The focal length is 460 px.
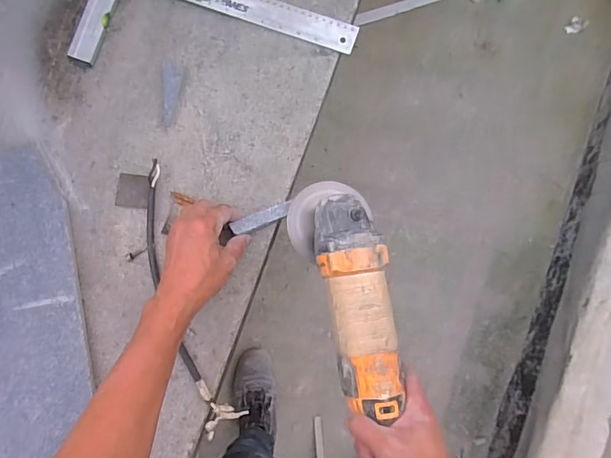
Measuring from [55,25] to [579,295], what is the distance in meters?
1.266

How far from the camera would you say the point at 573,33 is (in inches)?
61.18

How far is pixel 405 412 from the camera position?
486 millimetres

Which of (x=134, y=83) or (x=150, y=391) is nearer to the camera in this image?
(x=150, y=391)

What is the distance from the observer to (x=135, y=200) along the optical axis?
1.874 feet

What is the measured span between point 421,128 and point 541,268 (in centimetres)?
52.2

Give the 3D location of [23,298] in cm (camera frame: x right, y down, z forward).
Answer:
(-35.3, 8.8, 51.9)

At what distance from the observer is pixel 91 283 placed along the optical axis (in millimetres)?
556

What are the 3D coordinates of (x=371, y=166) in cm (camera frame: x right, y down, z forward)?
(18.2, -18.0, 139.5)

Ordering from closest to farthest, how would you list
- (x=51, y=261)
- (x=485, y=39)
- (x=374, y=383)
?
(x=374, y=383), (x=51, y=261), (x=485, y=39)

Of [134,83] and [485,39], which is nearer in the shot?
[134,83]

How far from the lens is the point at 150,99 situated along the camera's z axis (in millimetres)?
598

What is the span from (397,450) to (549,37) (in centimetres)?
149.8

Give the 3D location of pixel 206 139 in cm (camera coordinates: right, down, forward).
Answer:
(-13.5, -12.0, 60.1)

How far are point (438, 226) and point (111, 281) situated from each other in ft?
3.567

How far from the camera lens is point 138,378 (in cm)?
39.3

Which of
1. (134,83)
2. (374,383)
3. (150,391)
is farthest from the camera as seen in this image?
(134,83)

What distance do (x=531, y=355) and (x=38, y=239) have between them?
127.8 cm

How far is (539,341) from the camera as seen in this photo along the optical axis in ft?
4.383

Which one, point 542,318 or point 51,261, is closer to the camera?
point 51,261

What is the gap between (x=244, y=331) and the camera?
1.320 meters

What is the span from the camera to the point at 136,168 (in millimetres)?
579

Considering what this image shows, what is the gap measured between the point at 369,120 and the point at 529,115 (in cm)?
47.9
